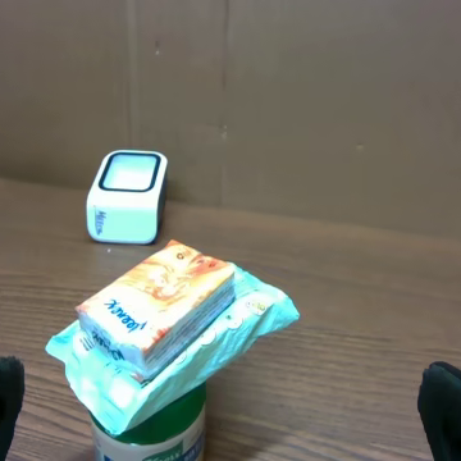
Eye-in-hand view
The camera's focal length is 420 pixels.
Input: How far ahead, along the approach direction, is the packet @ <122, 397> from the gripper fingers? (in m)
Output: 0.072 m
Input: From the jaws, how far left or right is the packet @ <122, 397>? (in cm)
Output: 4.8 cm to the left
